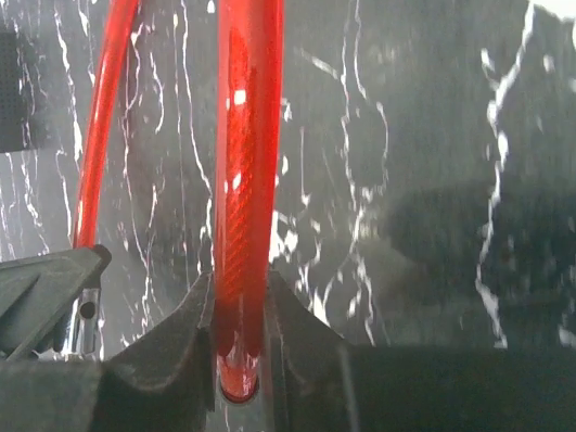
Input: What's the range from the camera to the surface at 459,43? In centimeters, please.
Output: About 13.2 cm.
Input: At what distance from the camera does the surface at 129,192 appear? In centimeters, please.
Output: Its depth is about 27.9 cm.
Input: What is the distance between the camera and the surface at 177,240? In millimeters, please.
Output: Roughly 251 mm from the viewpoint.
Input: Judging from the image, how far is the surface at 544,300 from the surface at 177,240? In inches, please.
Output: About 6.9 in apart.
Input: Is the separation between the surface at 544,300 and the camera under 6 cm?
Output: nope
